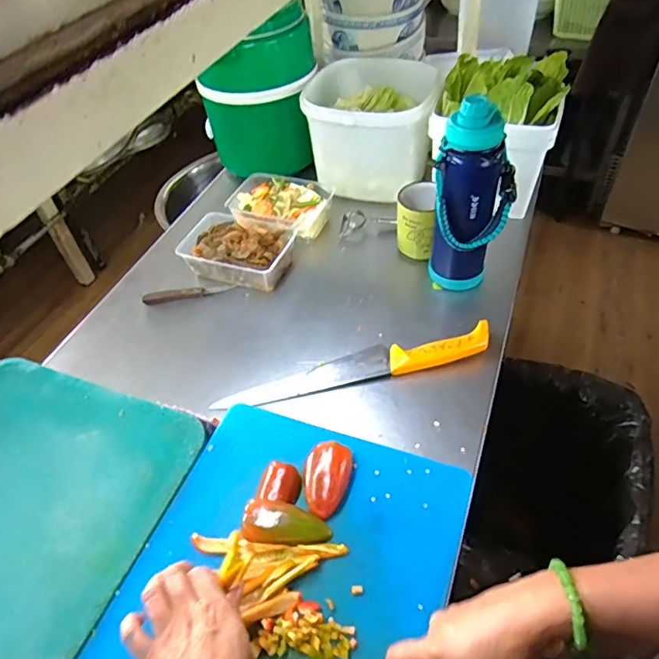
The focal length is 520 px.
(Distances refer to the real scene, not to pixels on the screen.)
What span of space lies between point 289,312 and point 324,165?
30.4cm

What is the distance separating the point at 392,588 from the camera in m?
0.490

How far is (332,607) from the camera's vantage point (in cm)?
48.0

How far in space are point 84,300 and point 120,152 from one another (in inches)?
24.58

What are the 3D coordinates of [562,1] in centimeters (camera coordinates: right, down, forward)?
(73.5, -103.5, 162.9)

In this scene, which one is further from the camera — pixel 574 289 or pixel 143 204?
pixel 143 204

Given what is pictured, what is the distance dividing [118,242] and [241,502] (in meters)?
1.921

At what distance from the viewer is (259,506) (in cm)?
53.6

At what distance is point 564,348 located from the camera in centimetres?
167.0

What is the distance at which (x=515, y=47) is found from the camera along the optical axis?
1.141m

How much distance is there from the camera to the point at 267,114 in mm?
909

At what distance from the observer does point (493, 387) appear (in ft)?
2.132

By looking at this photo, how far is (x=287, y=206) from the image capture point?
863 mm

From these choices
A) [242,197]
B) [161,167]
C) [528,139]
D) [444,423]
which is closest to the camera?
[444,423]

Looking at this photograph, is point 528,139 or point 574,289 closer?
point 528,139

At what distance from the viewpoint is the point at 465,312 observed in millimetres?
745

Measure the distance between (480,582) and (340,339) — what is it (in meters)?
0.463

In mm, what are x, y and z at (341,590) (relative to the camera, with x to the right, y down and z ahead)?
(11, 248, 490)

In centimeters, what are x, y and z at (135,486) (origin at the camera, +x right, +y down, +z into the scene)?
(-21.7, 17.6, 57.9)

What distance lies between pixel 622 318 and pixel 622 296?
0.088 meters

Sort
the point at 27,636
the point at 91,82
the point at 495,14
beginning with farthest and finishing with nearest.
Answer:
the point at 495,14, the point at 27,636, the point at 91,82

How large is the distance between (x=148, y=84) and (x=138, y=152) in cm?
216.7

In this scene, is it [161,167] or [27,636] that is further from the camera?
[161,167]
